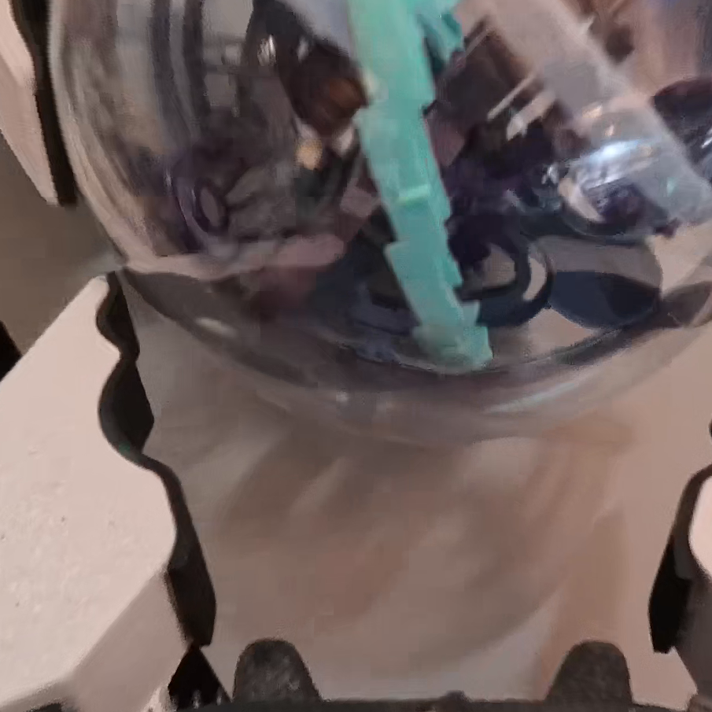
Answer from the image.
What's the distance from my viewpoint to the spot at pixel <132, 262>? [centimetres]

11.9 centimetres

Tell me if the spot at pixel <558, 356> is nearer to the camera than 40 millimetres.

no

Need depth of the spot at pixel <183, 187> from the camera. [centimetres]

10.4 centimetres

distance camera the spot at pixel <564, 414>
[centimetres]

12.2 centimetres

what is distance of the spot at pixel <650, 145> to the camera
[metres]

0.088 metres

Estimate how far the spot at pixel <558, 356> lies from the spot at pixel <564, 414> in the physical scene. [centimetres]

1.8 centimetres

